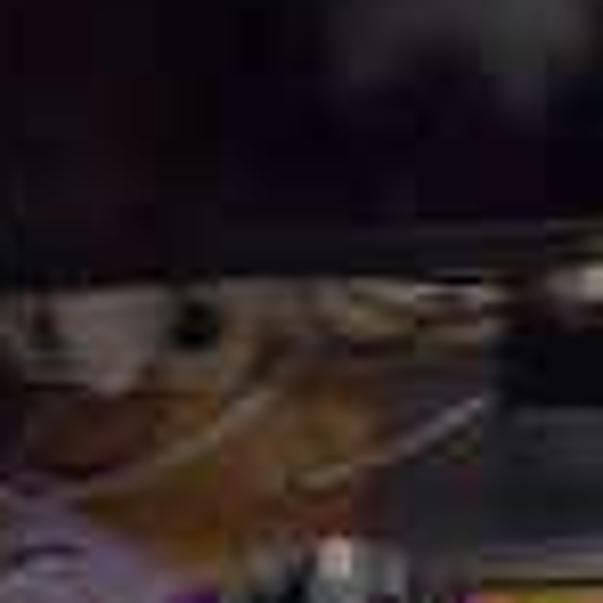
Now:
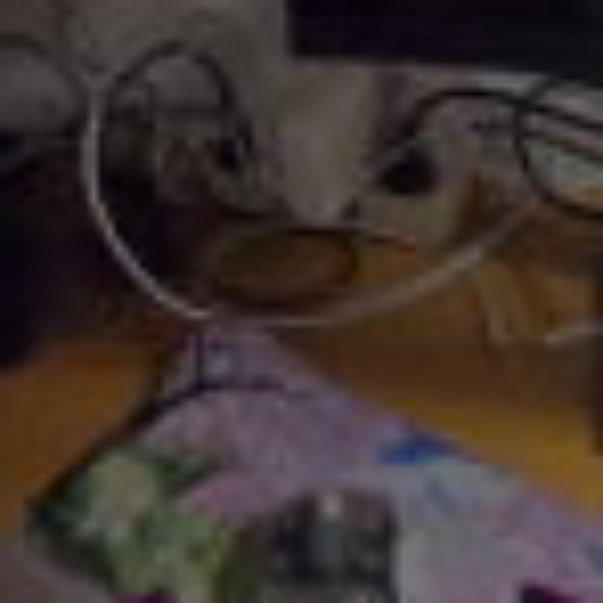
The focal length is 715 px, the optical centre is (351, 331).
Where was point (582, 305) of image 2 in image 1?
[361, 436]
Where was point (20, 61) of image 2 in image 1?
out of view
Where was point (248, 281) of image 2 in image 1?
[69, 448]
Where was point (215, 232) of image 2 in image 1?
[37, 405]
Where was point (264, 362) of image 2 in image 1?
[67, 529]
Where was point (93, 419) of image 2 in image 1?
out of view
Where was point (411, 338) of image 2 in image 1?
[199, 491]
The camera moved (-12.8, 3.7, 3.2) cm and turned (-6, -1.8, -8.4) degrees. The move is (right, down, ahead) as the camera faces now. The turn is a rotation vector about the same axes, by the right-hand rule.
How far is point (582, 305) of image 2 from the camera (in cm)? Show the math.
Match in image 1: (361, 436)
Lens distortion: too large to triangulate
Depth ≈ 42.7 cm
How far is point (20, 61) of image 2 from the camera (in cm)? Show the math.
Match in image 1: out of view, so can't triangulate
Depth ≈ 59.6 cm
